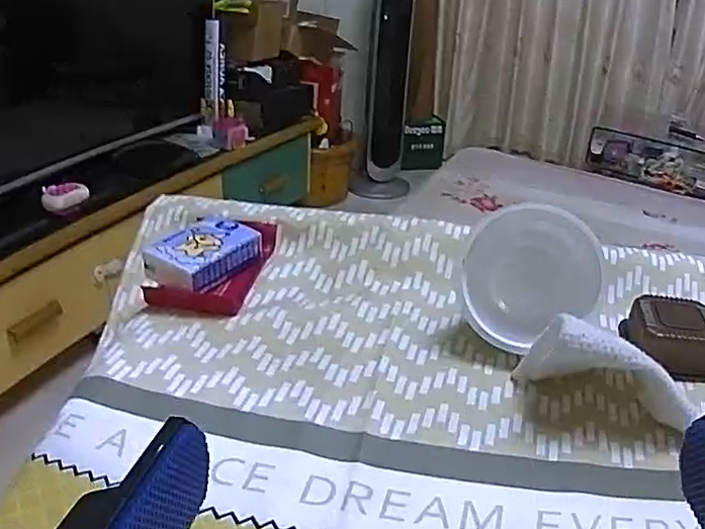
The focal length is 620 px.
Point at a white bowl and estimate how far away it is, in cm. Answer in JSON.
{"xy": [534, 262], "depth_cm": 38.6}
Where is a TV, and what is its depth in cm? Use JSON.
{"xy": [0, 11], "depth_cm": 113.8}
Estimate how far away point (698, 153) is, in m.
2.508
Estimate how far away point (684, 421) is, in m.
0.323
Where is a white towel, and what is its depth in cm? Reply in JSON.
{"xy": [574, 344], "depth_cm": 31.9}
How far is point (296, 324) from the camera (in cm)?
40.1
